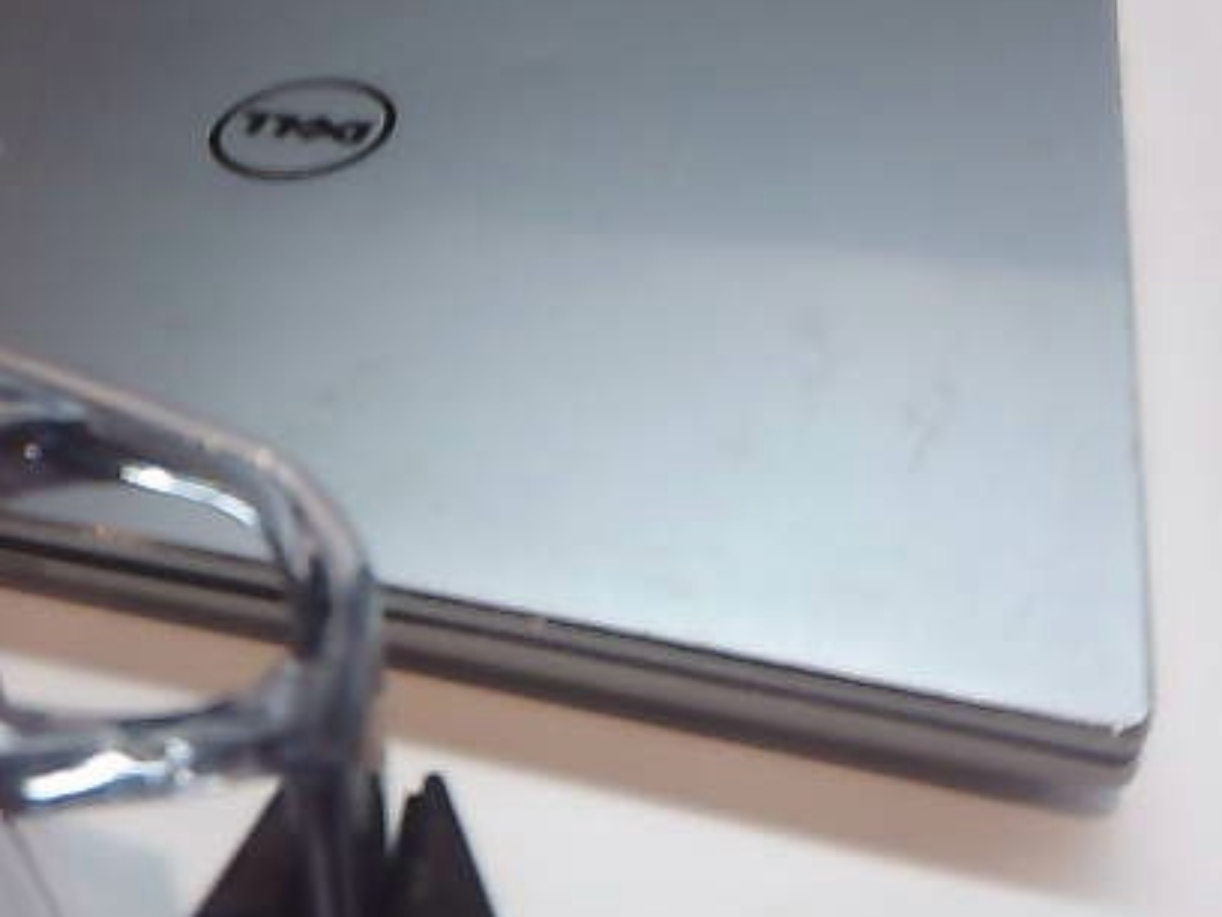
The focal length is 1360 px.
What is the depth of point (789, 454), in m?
0.201
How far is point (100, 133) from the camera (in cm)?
29.5
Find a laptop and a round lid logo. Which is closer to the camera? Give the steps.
Laptop: pixel (666, 268), depth: about 23.9 cm
Round lid logo: pixel (301, 127), depth: about 28.9 cm
Comparison: 23.9 < 28.9
Answer: laptop
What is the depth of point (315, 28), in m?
0.325
